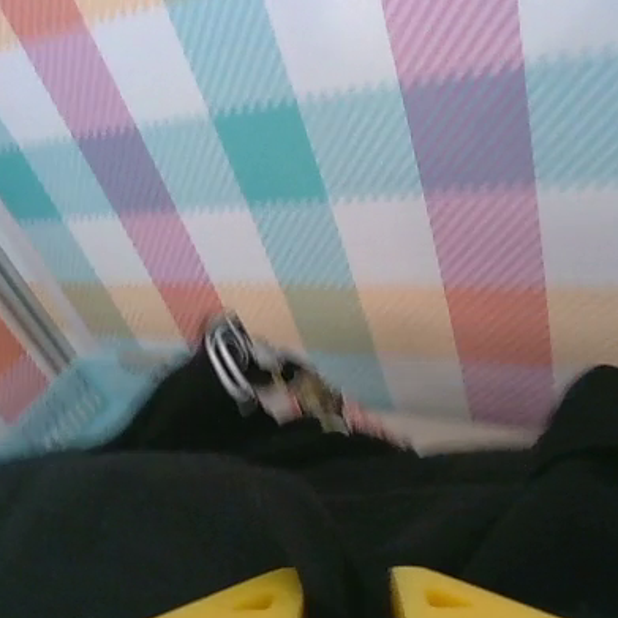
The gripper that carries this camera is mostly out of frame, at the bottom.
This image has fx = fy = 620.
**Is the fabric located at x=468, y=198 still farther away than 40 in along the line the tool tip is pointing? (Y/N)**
N

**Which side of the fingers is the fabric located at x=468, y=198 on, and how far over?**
That's 3.7 in right.

